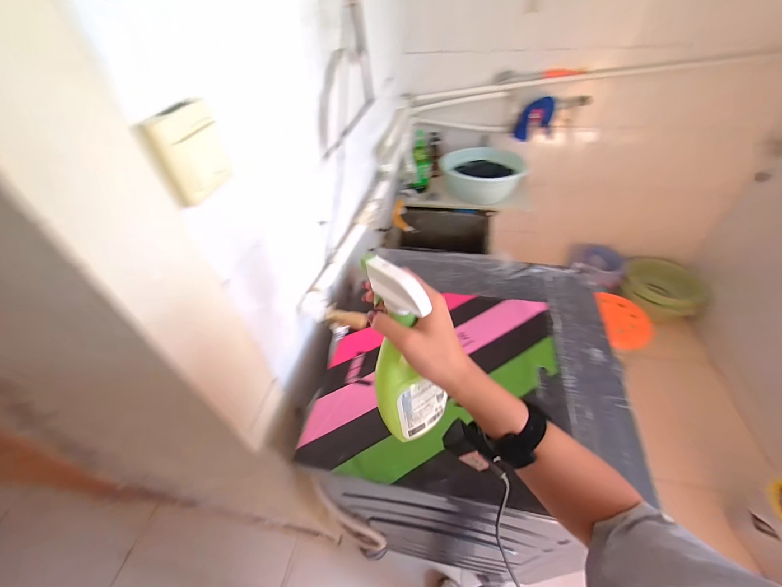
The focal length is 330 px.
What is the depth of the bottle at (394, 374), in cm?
36.0
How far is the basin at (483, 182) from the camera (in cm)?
152.2
